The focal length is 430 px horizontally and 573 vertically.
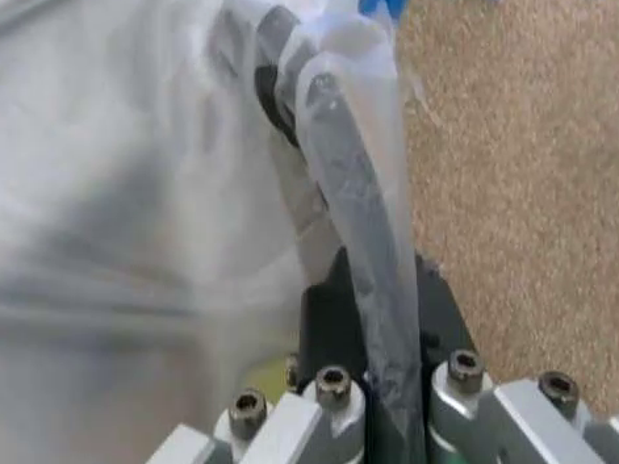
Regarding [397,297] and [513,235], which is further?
[513,235]

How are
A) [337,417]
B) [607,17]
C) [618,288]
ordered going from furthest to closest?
[607,17] → [618,288] → [337,417]

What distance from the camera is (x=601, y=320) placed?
0.304 meters

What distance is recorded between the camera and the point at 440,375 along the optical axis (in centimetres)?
9.2

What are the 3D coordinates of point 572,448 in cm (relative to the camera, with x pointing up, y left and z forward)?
(-2.6, -4.2, 6.5)

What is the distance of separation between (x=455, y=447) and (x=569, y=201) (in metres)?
0.313

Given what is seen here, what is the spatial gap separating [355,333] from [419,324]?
0.053 feet

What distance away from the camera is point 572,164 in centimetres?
34.9

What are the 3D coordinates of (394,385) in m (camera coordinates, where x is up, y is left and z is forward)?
(-0.026, -0.019, 0.094)

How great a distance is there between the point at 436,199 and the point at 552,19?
171mm

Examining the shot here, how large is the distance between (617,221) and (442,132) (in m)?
0.151

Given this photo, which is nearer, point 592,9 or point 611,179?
point 611,179

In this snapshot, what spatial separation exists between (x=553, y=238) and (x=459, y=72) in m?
0.150

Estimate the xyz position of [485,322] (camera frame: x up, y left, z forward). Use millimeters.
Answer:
(-54, -139, 331)

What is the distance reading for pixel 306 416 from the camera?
7.5 centimetres

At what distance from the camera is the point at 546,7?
40.4 cm

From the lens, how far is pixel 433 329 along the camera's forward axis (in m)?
0.103

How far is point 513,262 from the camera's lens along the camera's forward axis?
0.339 m

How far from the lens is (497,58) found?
1.324 feet

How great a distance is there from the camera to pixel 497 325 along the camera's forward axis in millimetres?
327

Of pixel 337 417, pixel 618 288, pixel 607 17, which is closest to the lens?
pixel 337 417

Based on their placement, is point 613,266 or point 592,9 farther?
point 592,9

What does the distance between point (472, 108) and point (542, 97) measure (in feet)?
0.193
